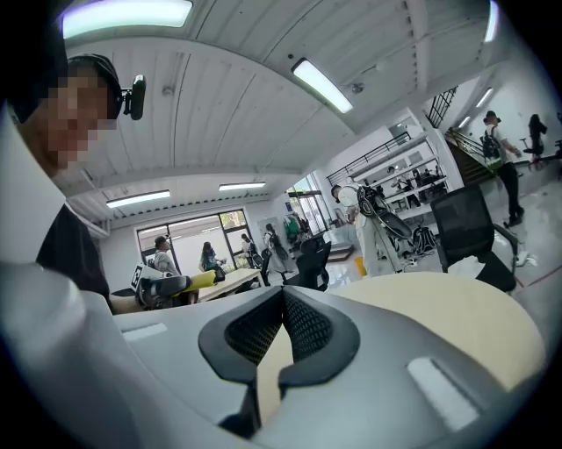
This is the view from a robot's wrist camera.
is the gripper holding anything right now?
no, there's nothing between its jaws.
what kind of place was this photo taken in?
it's a big, bright indoor workspace with white walls, long ceiling lights and office chairs.
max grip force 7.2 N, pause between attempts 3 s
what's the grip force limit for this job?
the grip force limit is 7.2 N.
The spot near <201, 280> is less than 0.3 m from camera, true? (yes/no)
Yes
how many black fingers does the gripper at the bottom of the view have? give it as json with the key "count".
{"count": 2}
